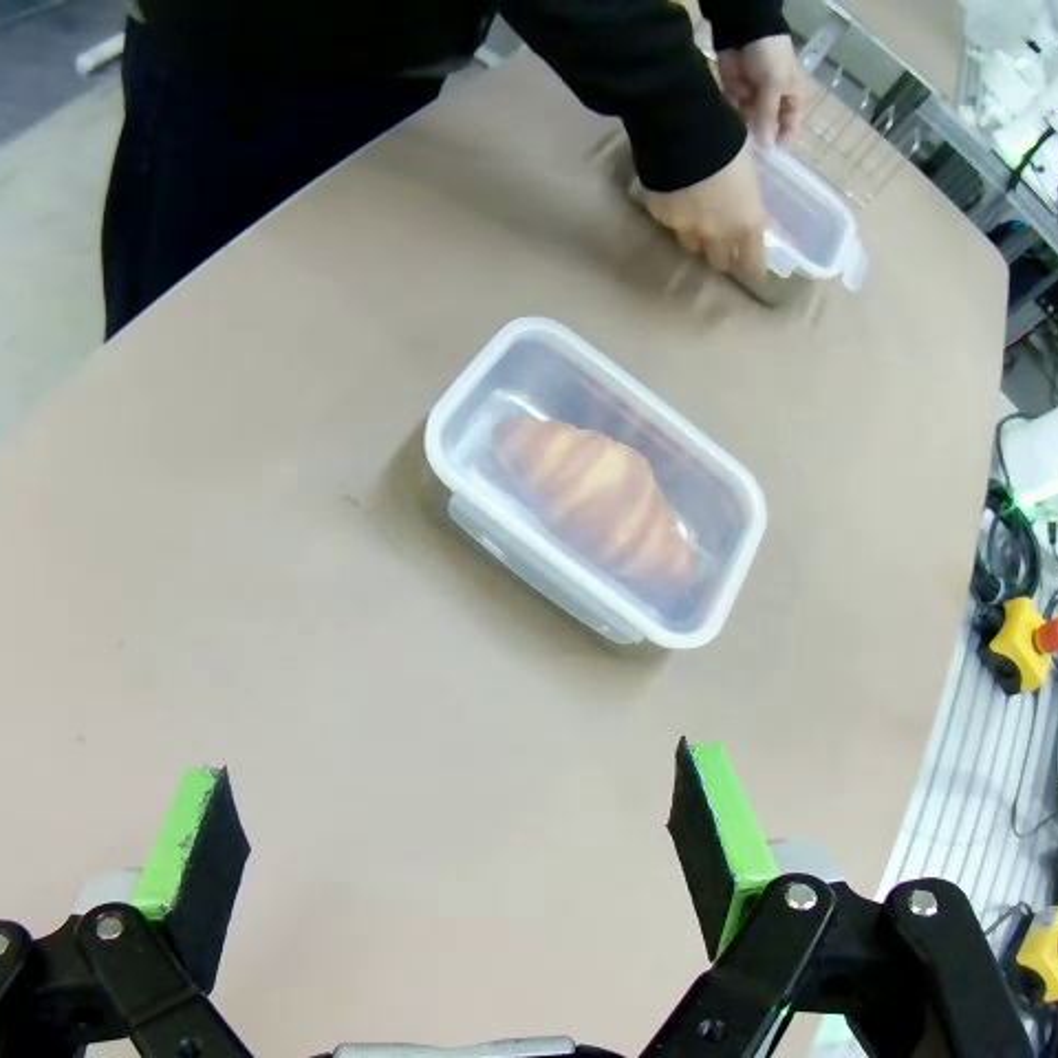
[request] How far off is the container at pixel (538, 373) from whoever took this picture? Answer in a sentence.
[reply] It's 458 mm away.
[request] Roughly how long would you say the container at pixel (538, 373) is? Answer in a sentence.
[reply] I make the container at pixel (538, 373) about 191 mm.
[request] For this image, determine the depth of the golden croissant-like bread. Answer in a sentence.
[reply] That's 439 mm.
